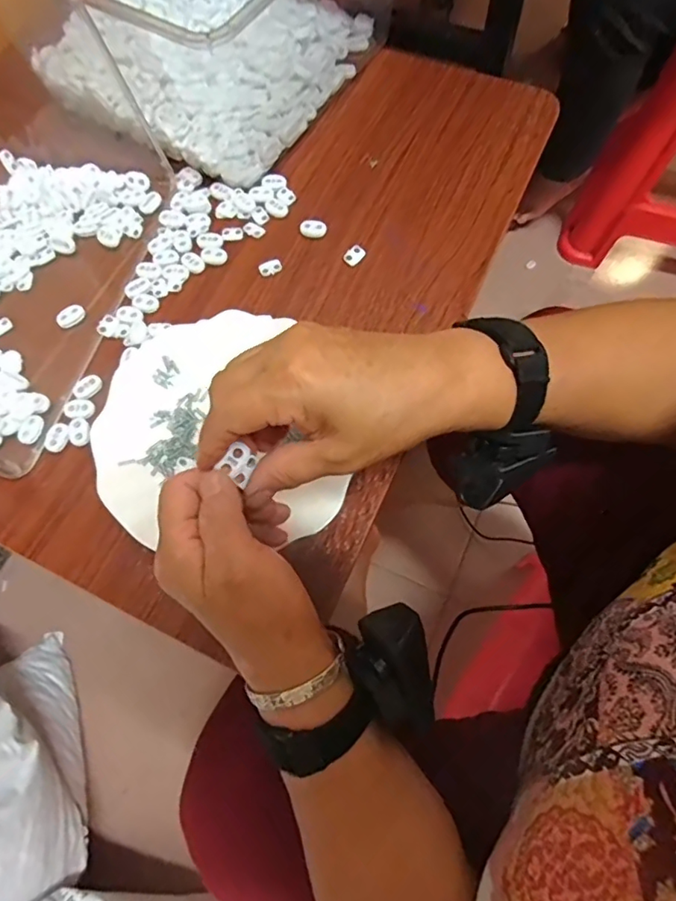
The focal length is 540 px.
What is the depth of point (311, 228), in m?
0.457
